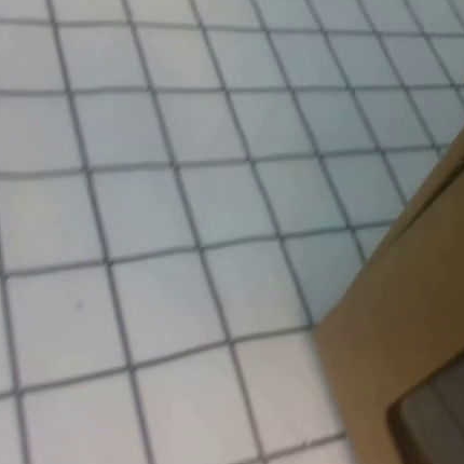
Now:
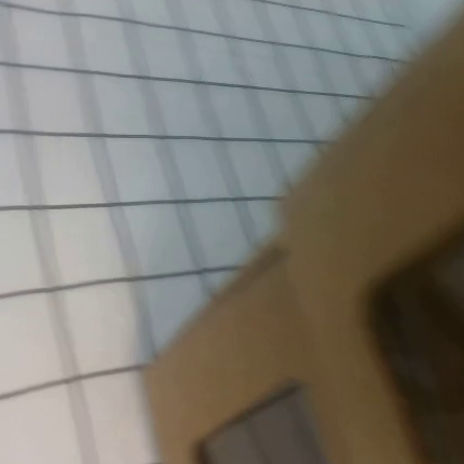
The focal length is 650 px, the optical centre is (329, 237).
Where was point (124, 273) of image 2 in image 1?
[274, 230]
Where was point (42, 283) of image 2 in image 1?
[194, 244]
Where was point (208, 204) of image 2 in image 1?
[353, 158]
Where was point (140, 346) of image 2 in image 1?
[301, 307]
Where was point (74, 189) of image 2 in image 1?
[217, 151]
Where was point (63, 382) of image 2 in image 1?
[226, 343]
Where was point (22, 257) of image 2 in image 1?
[172, 220]
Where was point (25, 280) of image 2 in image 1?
[177, 242]
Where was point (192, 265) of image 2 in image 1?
[340, 221]
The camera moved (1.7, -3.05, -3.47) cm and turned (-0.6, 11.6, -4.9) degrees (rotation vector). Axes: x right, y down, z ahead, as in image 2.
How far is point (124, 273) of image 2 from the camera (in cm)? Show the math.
Same point in image 1: (274, 230)
Lens distortion: small
With the camera's turn undone = (274, 230) rotated by (0.6, -11.6, 4.9) degrees = (139, 212)
Shift in y = 212 − 273 = -61 px
Pixels from centre = 212 − 237 = -25 px
Depth = (focal length × move down − pixels from centre × move ahead) / shift = (650 × (-3.05) − (-25) × (-3.47)) / (-61) = (-1982.5 − 86.75) / (-61) = -2069.25 / (-61) = 33.9 cm
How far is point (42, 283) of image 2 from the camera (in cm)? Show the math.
Same point in image 1: (194, 244)
Lens distortion: small
With the camera's turn undone = (194, 244) rotated by (0.6, -11.6, 4.9) degrees = (49, 219)
Shift in y = 219 − 283 = -64 px
Pixels from centre = 219 − 237 = -18 px
Depth = (focal length × move down − pixels from centre × move ahead) / shift = (650 × (-3.05) − (-18) × (-3.47)) / (-64) = (-1982.5 − 62.46) / (-64) = -2044.96 / (-64) = 32.0 cm
